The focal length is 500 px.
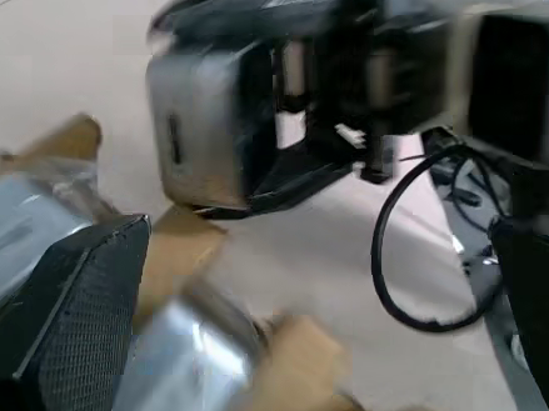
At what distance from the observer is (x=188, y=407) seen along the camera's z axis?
0.442 ft

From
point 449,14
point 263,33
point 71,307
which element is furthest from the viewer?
point 449,14

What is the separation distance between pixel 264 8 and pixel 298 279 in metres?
0.186

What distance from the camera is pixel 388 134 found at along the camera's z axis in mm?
164

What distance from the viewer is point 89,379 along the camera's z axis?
0.071 metres

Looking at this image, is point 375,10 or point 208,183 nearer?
point 208,183

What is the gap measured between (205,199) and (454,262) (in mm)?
316

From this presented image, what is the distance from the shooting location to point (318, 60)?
15.9cm

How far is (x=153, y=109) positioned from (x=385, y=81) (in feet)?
0.253

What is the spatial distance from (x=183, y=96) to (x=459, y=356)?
26.1 centimetres

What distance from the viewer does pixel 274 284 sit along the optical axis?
264 millimetres

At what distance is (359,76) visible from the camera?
0.157 m

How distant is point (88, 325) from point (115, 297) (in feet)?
0.038

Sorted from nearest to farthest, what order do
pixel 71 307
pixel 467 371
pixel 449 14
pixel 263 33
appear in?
pixel 71 307 < pixel 263 33 < pixel 449 14 < pixel 467 371

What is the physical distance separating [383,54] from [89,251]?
0.363 ft

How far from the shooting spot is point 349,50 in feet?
0.504

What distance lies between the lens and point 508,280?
94 millimetres

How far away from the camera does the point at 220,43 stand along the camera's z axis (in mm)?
110

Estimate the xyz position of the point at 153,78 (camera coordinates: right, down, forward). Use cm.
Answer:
(-2.7, -2.9, 11.0)

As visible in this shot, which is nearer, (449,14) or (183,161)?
(183,161)

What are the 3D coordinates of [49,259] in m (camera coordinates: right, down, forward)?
(-0.035, 0.008, 0.076)

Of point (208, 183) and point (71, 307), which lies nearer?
point (71, 307)

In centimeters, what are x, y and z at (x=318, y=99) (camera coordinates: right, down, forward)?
(1.5, -3.6, 16.6)
